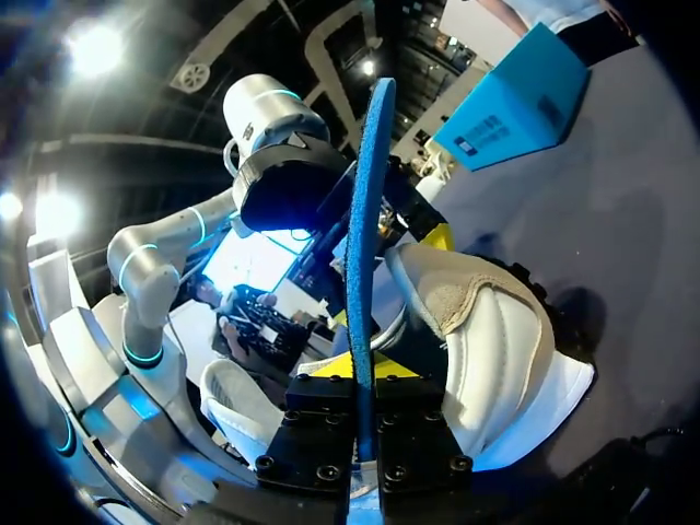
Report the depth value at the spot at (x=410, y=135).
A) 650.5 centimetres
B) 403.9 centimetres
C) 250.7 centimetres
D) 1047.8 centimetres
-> A)
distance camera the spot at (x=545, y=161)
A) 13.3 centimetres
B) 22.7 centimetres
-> B)
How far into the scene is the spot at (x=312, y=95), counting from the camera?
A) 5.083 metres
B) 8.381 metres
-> A)
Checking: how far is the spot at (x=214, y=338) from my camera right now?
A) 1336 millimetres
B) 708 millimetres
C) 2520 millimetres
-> C)
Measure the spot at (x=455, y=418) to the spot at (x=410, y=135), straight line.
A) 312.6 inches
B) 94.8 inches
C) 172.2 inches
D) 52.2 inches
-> A)
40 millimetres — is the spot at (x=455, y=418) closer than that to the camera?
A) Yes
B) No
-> B)
